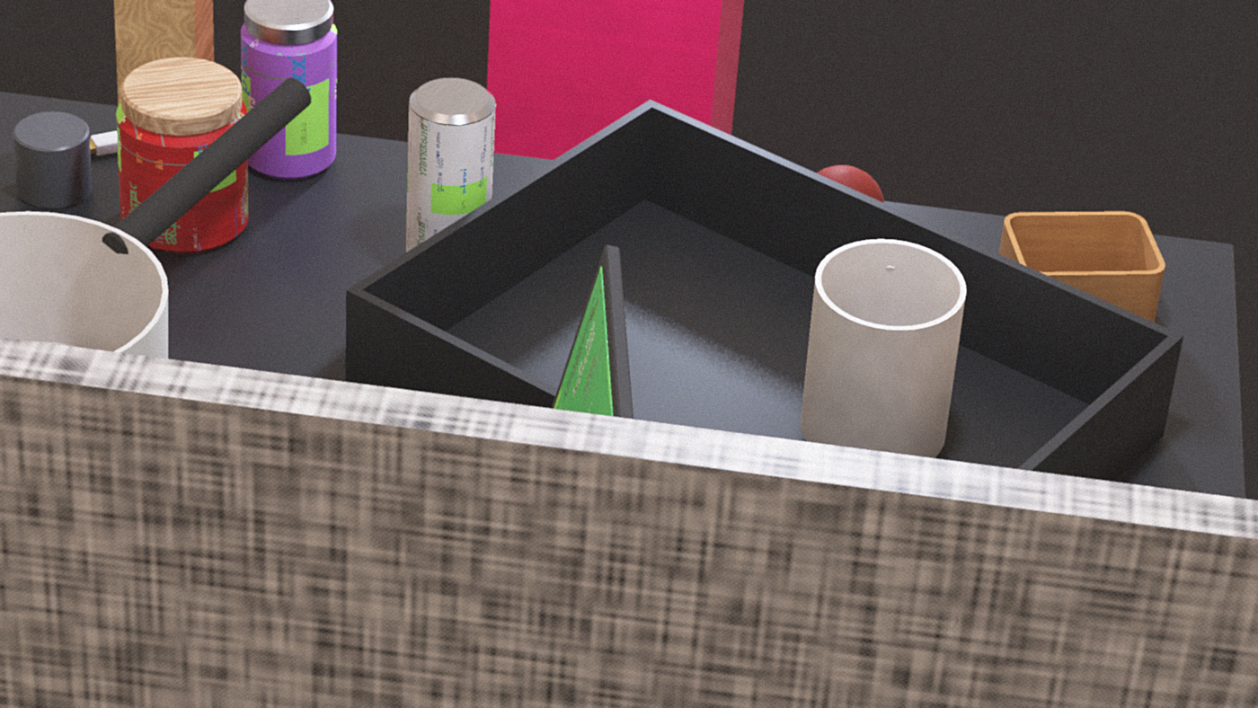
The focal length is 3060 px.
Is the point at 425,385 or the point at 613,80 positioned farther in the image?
the point at 613,80

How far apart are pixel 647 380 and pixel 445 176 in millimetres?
178

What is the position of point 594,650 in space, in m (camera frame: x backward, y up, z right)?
(-1.024, -0.099, -0.012)

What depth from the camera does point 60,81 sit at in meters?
3.833

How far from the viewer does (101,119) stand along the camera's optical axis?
2.095m

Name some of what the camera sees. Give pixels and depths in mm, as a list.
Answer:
- mug [882, 364]: 1756 mm

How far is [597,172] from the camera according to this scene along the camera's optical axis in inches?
78.16

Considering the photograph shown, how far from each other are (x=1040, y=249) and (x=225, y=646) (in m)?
1.040

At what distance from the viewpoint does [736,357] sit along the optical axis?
75.11 inches

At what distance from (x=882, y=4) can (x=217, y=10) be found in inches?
35.01

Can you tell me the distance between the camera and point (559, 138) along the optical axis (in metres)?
3.208

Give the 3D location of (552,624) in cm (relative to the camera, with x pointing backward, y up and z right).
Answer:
(-102.0, -9.0, -2.6)

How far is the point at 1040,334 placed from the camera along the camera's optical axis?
1.889 metres

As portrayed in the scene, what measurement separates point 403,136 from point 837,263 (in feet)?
6.651

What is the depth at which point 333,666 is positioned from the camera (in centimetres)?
104.4

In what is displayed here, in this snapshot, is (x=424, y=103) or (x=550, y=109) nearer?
(x=424, y=103)

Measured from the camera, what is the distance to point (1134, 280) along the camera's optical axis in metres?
1.926

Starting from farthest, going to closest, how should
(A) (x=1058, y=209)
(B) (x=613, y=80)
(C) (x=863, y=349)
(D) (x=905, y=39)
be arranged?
(D) (x=905, y=39), (A) (x=1058, y=209), (B) (x=613, y=80), (C) (x=863, y=349)
